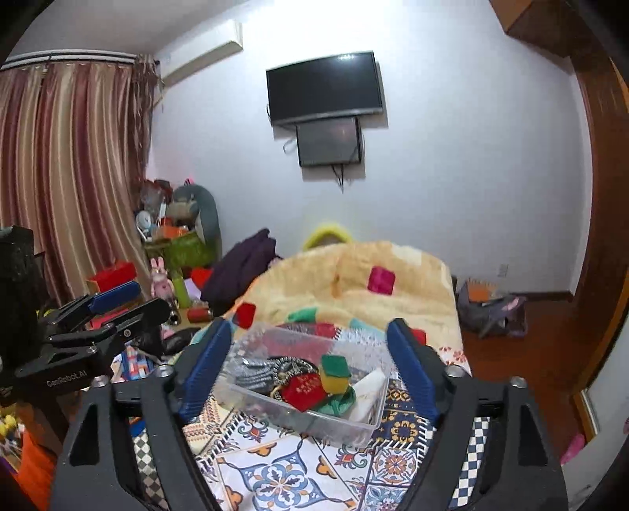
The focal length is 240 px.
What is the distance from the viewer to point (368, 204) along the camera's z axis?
4.993 feet

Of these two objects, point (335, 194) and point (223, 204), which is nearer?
point (335, 194)

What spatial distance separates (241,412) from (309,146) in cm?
145.7

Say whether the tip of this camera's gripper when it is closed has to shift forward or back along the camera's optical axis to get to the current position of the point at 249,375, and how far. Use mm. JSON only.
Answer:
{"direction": "forward", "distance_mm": 199}

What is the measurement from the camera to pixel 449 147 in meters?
1.204

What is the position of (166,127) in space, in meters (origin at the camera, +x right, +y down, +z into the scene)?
(-1.319, -1.245, 1.742)

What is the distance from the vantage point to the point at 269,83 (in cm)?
131.1

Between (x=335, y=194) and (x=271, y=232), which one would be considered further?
(x=271, y=232)

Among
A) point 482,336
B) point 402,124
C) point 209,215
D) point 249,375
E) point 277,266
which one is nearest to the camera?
point 249,375

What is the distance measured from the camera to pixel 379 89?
1148 mm

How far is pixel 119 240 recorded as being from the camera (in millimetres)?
1492

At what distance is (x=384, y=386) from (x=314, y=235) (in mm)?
1434

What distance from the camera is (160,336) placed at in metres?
0.799

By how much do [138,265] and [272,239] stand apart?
1.235 m

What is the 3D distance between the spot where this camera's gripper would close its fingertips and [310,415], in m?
0.205

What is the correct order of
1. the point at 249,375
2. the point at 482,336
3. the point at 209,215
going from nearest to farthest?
1. the point at 249,375
2. the point at 482,336
3. the point at 209,215

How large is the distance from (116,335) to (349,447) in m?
0.323

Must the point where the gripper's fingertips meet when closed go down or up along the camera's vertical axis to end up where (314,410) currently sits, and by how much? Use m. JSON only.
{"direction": "down", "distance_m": 0.157}

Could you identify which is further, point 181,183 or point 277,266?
point 181,183

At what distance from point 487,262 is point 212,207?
6.901 feet

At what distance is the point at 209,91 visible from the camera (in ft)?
4.968

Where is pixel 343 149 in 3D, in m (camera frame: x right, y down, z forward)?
(0.216, -0.677, 1.359)

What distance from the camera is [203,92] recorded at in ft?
5.017

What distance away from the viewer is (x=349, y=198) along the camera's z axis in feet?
5.055

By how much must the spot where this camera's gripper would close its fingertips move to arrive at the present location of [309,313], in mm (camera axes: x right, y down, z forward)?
(4, 114, 558)

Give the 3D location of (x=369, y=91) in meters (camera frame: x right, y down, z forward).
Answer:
(0.374, -1.016, 1.167)

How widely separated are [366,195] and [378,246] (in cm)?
75.2
